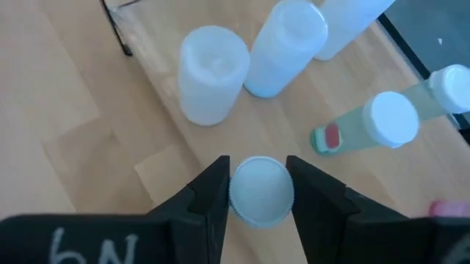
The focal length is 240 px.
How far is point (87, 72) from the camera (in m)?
0.195
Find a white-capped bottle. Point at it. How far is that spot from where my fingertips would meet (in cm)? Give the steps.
Where the fingertips would meet: at (256, 171), depth ≈ 10.9 cm
White-capped bottle: at (261, 191), depth ≈ 9.2 cm
Forward = object depth − fingertip depth = 9.2 − 10.9 = -1.7 cm
Right of the fingertips ≈ 0.0 cm
Down from the fingertips ≈ 0.5 cm
Distance = √(forward² + right² + down²) = √((-1.7)² + 0.0² + 0.5²) = 1.8 cm
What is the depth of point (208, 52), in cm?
10.4
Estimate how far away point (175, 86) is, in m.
0.160
